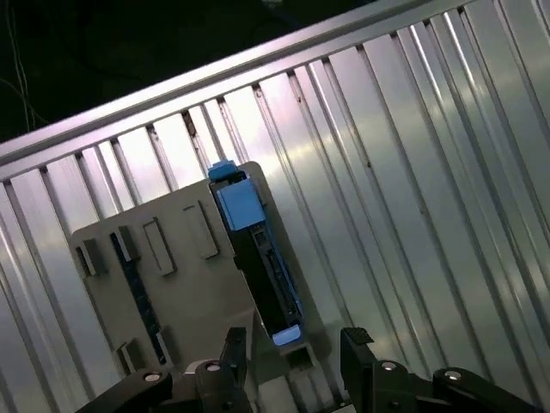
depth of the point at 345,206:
365 millimeters
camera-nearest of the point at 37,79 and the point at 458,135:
The point at 458,135
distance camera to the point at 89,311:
353 millimeters
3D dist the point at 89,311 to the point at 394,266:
325 millimeters
